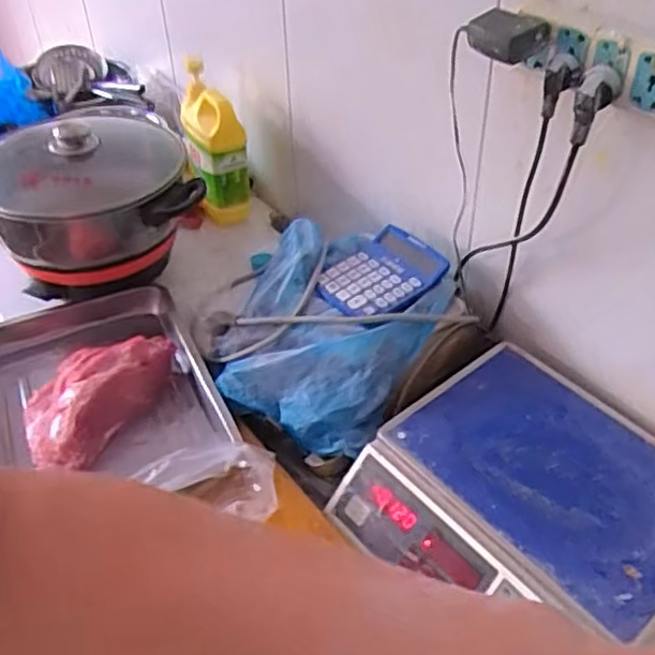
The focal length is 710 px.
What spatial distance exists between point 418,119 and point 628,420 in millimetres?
755

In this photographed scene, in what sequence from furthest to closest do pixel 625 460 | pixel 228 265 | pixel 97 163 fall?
1. pixel 228 265
2. pixel 97 163
3. pixel 625 460

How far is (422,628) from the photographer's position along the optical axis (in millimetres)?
256

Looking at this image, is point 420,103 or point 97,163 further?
point 420,103

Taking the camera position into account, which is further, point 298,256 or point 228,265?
point 228,265

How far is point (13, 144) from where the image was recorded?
3.381 ft

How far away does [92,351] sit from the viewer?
0.938 m

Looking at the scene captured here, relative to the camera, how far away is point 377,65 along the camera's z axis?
1.284m

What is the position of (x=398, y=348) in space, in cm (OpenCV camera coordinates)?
(8.4, 2.5, 83.5)

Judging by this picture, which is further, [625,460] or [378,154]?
[378,154]

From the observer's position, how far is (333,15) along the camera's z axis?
1208mm

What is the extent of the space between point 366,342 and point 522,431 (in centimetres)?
20.3

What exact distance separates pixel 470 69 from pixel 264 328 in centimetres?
39.9

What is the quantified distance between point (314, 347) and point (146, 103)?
2.540 ft

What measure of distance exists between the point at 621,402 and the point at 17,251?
82.2 centimetres

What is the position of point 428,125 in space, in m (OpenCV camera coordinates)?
(0.195, -0.389, 1.341)

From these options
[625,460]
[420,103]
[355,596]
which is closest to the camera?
[355,596]

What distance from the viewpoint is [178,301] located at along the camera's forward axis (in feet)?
3.569

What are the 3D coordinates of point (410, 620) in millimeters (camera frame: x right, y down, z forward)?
(29, 103, 258)

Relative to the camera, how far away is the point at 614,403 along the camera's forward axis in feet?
2.755

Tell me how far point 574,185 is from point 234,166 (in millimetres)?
602

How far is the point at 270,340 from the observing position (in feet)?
2.937

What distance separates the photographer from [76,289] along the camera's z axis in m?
1.031
